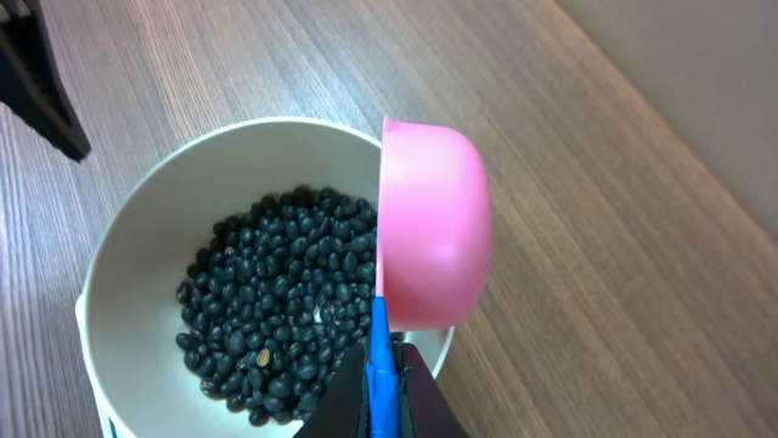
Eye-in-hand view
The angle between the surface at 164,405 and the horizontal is 78°.
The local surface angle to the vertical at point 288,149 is 14°.
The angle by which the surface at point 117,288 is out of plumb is 13°.
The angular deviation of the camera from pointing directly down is 22°.
